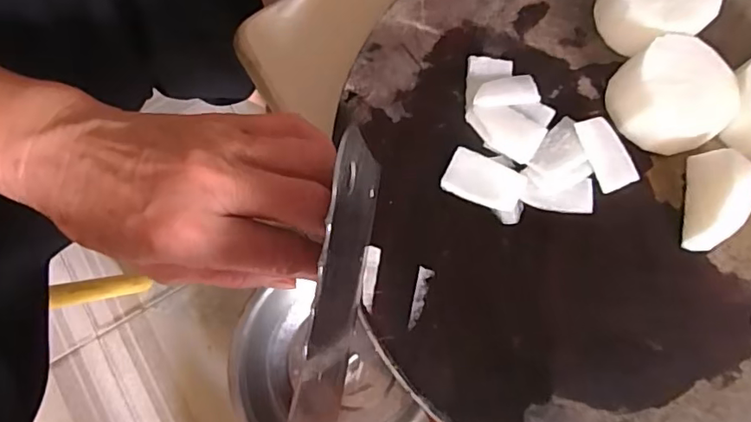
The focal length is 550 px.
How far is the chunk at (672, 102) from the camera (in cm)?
26.9
